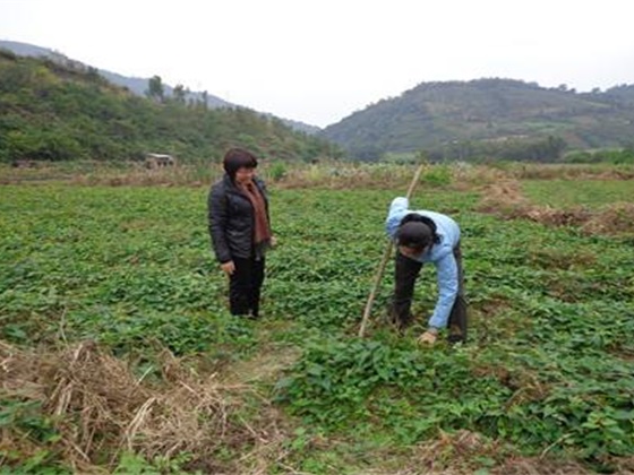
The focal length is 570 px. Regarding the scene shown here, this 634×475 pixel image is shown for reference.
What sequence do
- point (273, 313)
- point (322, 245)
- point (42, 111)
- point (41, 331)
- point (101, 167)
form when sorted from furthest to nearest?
1. point (42, 111)
2. point (101, 167)
3. point (322, 245)
4. point (273, 313)
5. point (41, 331)

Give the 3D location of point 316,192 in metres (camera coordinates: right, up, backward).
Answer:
(-0.02, 1.67, -21.30)

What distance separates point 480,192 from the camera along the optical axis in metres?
20.2

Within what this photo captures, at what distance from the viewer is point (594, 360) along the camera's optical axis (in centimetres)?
409

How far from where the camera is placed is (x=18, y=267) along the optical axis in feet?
25.0

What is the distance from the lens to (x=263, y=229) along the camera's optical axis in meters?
5.44

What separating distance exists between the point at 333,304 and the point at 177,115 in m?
72.8

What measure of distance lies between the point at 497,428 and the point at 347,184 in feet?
70.0

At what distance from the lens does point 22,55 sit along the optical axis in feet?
239

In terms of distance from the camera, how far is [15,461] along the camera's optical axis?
10.4 feet

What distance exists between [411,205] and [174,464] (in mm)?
13176

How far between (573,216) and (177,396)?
34.3ft

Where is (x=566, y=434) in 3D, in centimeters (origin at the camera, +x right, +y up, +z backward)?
(147, -116, -331)

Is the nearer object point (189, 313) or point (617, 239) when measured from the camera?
point (189, 313)

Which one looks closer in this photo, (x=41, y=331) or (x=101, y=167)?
(x=41, y=331)

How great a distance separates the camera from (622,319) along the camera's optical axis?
5.22 metres

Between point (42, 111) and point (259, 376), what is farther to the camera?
point (42, 111)

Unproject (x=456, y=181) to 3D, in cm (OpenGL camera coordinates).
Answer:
(614, 246, -2481)

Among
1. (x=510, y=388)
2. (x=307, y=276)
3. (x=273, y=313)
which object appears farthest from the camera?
(x=307, y=276)

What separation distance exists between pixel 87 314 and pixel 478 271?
4560 millimetres

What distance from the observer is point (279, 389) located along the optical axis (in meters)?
4.07

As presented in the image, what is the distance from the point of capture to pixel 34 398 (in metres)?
3.51

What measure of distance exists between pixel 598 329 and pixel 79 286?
585 centimetres
